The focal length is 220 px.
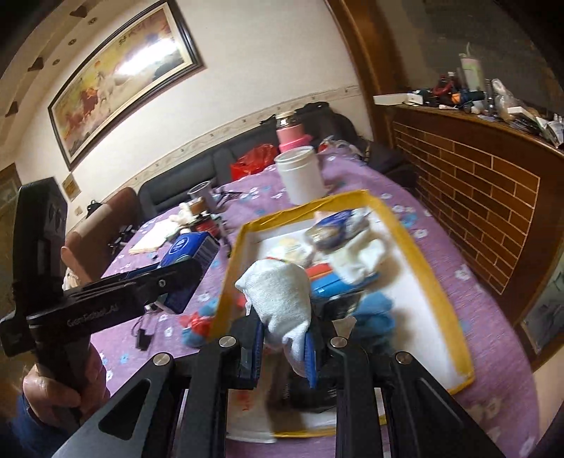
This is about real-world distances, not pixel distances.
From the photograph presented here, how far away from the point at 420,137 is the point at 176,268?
1134 millimetres

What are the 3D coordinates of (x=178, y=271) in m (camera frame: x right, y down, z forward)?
(-0.072, 0.021, 0.144)

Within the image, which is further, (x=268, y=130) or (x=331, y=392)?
(x=268, y=130)

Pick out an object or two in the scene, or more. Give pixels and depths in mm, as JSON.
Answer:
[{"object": "white sock", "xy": [282, 296], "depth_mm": 98}, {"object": "tray", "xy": [229, 278], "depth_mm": 283}, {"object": "blue cloth", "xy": [373, 314], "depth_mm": 161}, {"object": "white cloth", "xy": [359, 260], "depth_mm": 217}]

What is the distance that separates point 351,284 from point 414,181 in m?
1.138

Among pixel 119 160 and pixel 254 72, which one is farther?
pixel 119 160

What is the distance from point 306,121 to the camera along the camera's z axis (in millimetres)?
1408

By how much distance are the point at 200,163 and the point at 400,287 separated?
5.387ft

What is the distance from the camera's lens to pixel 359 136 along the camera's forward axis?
4.563 ft

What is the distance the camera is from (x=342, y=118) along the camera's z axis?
4.483 feet

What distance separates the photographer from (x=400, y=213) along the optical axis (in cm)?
30.2

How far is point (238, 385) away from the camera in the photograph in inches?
2.52

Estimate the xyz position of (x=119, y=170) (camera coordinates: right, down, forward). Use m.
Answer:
(-1.576, -0.721, 1.638)

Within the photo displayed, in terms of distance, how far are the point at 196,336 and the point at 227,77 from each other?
1827 millimetres

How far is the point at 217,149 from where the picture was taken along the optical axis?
59.50 inches

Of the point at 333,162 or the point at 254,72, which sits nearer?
the point at 333,162

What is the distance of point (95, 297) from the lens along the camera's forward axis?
0.079 meters

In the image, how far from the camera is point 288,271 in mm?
105
